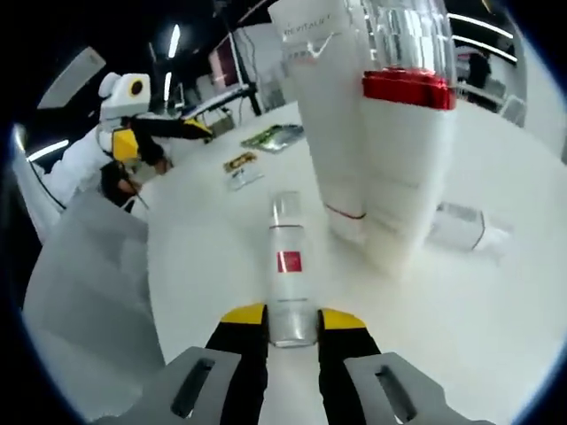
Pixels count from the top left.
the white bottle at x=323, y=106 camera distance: 87 millimeters
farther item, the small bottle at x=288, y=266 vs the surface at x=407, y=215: The small bottle at x=288, y=266
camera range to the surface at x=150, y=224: 297 millimeters
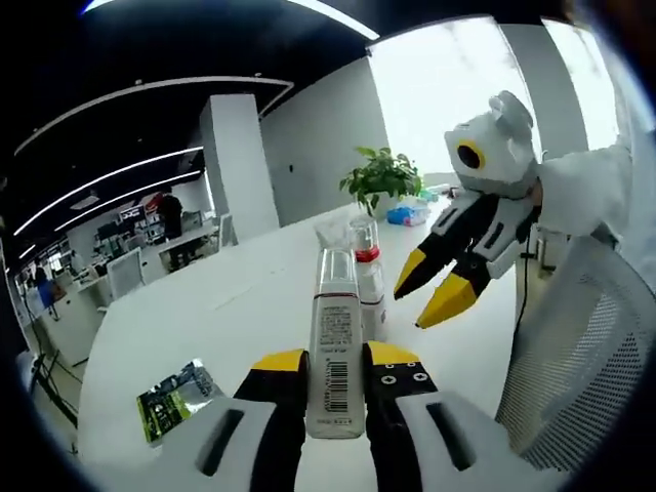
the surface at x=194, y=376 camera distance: 251 millimeters
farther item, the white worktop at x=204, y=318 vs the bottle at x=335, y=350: The white worktop
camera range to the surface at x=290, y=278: 574 millimeters
